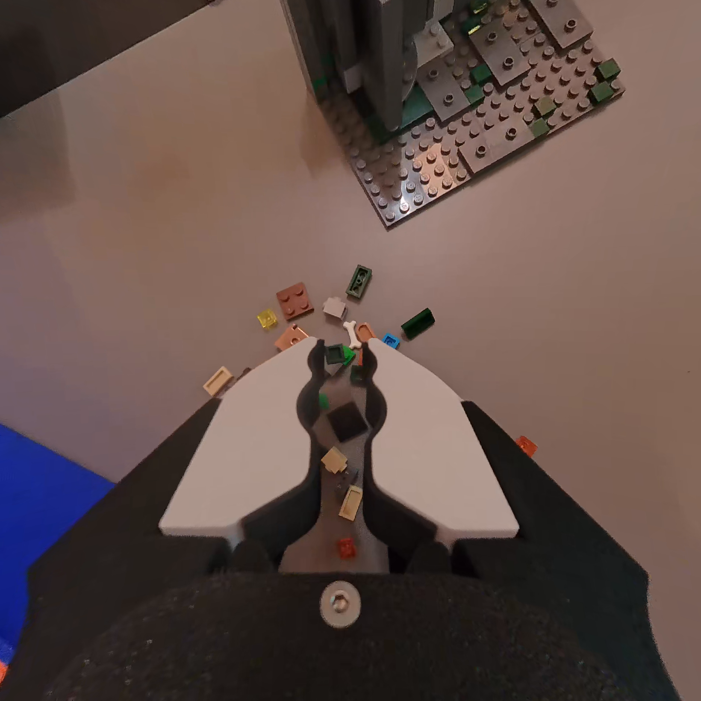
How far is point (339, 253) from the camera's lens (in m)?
0.19

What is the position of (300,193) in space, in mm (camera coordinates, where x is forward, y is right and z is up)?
(194, -28, 86)

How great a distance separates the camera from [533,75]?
180 mm

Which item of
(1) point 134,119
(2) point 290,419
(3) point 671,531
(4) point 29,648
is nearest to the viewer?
(4) point 29,648

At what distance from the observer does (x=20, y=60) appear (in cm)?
22.9

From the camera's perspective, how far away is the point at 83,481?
0.17 metres

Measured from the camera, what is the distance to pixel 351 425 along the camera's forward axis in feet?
0.57

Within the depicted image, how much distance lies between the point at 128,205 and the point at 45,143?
7.4cm

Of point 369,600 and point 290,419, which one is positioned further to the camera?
point 290,419

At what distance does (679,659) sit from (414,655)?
19.3 cm

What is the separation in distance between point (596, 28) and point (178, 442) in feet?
0.86

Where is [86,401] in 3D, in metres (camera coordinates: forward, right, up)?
(0.197, -0.154, -0.030)

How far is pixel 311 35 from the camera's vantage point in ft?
0.52

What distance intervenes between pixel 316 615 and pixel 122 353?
0.20 metres

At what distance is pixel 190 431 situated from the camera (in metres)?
0.08

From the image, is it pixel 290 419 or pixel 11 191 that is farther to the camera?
pixel 11 191

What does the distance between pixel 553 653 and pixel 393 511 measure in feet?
0.10

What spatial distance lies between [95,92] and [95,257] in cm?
10.4

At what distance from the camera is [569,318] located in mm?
167

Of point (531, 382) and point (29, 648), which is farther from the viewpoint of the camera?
point (531, 382)

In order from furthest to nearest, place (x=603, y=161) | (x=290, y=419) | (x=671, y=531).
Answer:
(x=603, y=161) → (x=671, y=531) → (x=290, y=419)

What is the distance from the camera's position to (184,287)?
0.646 feet

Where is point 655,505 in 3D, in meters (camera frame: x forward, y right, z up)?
(0.153, 0.137, -0.070)
